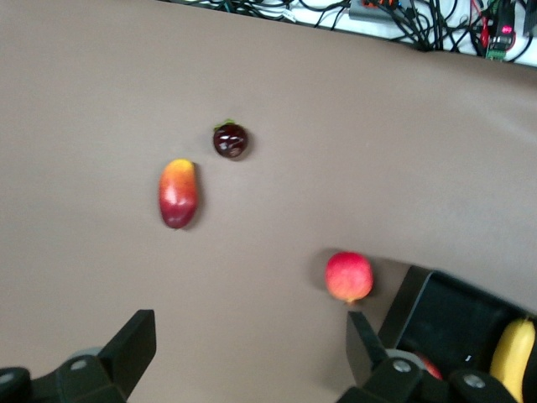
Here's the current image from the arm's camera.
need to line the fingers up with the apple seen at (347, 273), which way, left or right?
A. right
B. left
A.
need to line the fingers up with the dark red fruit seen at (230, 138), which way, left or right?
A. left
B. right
A.
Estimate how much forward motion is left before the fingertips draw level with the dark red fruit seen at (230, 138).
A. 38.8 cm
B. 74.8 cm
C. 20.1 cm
A.
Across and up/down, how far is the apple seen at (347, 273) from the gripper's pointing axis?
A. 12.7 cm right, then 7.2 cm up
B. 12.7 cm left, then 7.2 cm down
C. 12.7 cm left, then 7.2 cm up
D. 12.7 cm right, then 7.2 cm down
D.
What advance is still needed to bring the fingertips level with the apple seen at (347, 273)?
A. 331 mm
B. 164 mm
A.
